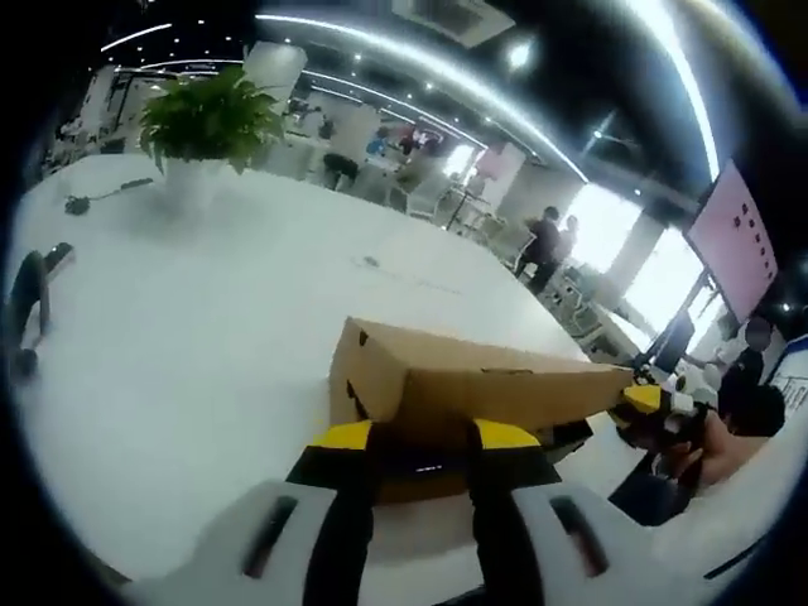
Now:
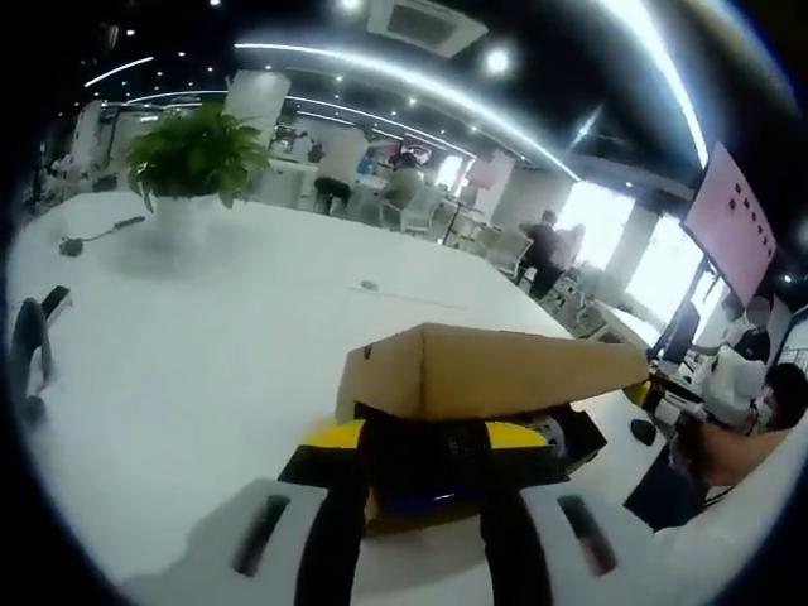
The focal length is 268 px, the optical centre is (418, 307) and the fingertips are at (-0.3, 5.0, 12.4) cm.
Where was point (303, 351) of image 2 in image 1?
[302, 319]
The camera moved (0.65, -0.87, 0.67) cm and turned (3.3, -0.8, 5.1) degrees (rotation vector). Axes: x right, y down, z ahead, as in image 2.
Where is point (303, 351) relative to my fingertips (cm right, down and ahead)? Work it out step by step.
In image 1: (302, 319)
Lens distortion: small
Without the rotation = (302, 319) rotated by (-3.3, 0.8, -5.1) degrees = (308, 345)
Parallax in y = 345 - 351 = -6 px, too small to triangulate
Depth by eye: about 34.2 cm
Right of the camera: about -15.9 cm
Down from the camera: about 6.1 cm
From the fingertips = (right, down, depth) - fingertips = (-15.9, 6.1, 34.2) - (-0.3, 5.0, 12.4) = (-15.6, 1.1, 21.8) cm
Between the fingers? no
